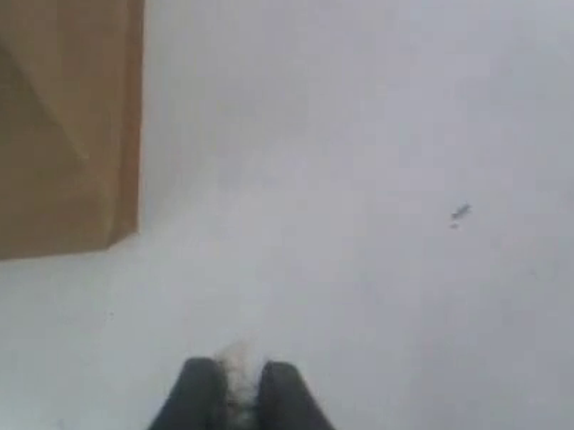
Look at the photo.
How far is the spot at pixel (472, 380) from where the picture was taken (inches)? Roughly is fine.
Roughly 10 in.
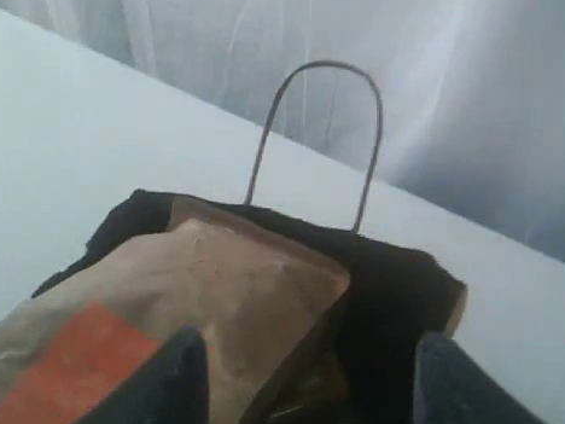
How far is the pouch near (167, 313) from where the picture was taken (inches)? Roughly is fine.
Roughly 11 in.
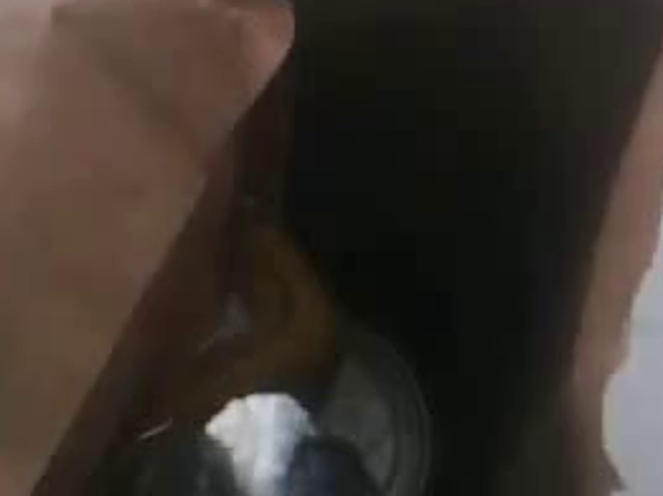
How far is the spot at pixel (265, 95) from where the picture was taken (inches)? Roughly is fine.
Roughly 7 in.
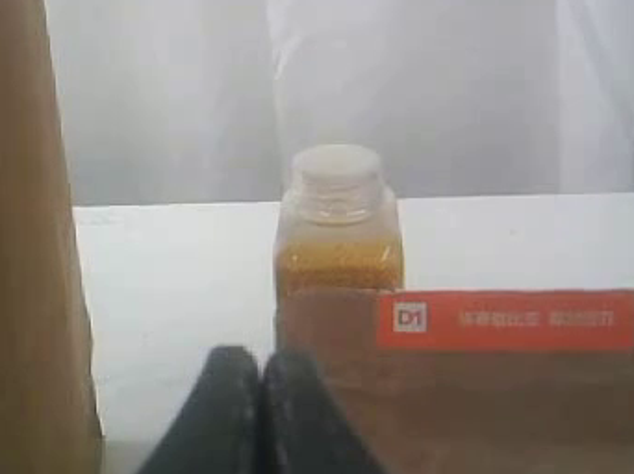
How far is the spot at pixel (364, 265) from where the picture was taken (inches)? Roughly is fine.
Roughly 15 in.
